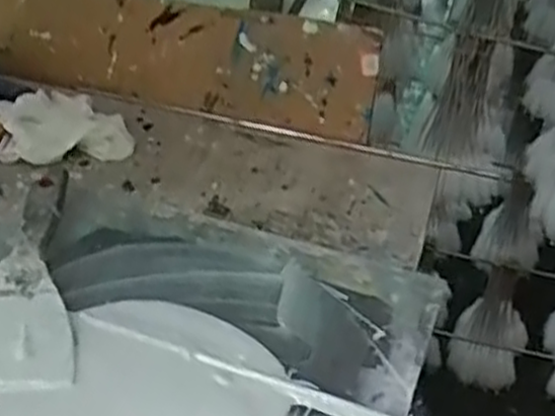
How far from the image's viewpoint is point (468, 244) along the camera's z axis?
4.689 feet

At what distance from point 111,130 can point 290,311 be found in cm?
25.0

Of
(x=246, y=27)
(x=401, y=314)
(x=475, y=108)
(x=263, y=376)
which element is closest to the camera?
(x=263, y=376)

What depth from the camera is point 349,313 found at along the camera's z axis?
0.58 metres

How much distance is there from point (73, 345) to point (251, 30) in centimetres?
33.0

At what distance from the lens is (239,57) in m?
0.73

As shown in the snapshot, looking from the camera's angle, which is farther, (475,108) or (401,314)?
(475,108)

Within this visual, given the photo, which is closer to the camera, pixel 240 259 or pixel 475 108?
pixel 240 259

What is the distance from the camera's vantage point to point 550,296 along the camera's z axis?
1342 millimetres

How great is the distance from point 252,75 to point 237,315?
0.859ft

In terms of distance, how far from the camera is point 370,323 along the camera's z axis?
22.64 inches

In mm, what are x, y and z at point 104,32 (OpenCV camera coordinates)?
(-164, -167, 759)

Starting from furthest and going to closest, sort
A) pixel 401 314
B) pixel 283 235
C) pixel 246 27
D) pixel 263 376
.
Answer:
pixel 246 27 > pixel 283 235 > pixel 401 314 > pixel 263 376

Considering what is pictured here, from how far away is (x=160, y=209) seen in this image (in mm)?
658

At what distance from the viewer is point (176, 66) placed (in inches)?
29.69

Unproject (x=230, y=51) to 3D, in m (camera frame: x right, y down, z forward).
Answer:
(-0.043, -0.144, 0.731)

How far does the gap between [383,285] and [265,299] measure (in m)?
0.09

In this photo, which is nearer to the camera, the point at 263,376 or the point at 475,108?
the point at 263,376

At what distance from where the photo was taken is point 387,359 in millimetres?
548

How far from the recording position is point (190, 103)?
0.77 metres

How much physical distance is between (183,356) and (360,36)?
0.33m

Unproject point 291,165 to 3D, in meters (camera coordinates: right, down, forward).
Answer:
(0.012, -0.039, 0.721)

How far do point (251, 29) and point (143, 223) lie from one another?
0.20m
